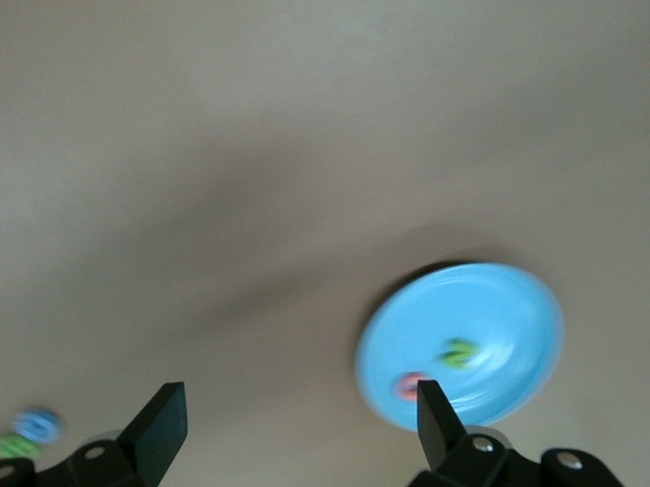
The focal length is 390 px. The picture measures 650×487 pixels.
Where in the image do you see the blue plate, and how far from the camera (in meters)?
(508, 305), 0.384 meters

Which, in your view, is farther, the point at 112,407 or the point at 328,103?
the point at 112,407

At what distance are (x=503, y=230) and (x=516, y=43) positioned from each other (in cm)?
15.7

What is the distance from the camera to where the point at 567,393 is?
0.44 metres

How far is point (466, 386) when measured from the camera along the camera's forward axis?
417 millimetres

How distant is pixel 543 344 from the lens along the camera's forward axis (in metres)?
0.39

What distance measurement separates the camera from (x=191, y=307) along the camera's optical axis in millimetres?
359

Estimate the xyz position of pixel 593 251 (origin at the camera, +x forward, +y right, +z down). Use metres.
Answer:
(0.379, 0.259, 0.006)

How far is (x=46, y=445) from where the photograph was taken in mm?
395

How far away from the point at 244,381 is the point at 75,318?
0.544ft

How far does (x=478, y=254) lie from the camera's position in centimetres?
36.8

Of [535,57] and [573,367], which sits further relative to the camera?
[573,367]

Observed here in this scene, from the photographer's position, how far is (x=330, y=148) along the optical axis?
1.053 ft

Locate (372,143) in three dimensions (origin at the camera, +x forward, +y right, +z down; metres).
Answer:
(0.323, 0.037, -0.083)

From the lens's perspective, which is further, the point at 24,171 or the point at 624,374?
the point at 624,374

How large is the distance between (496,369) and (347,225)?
229mm

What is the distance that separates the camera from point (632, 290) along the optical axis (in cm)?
40.1

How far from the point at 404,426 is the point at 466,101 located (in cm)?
31.6
